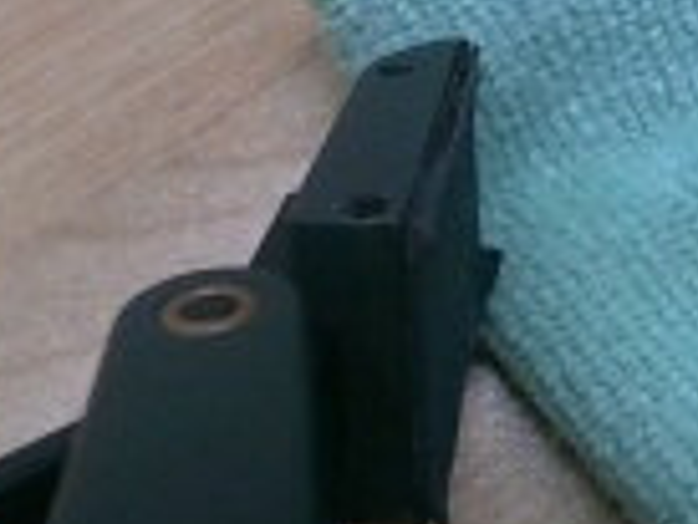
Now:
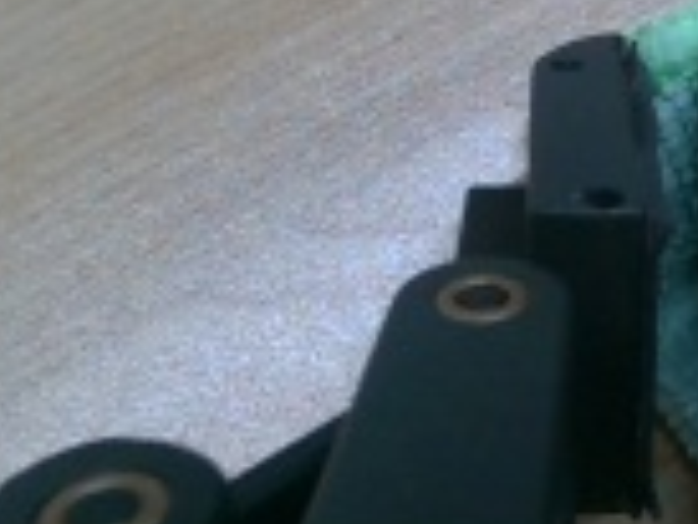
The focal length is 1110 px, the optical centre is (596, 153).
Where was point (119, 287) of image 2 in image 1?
out of view
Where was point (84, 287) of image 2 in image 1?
out of view
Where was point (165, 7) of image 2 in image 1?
out of view
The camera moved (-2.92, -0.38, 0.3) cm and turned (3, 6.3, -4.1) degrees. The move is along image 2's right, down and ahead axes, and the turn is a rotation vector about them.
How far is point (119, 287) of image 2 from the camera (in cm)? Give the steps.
Match in image 1: out of view, so can't triangulate
Depth by eye ≈ 9.8 cm
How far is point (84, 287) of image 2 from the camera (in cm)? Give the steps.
Match in image 1: out of view, so can't triangulate
Depth by eye ≈ 9.7 cm
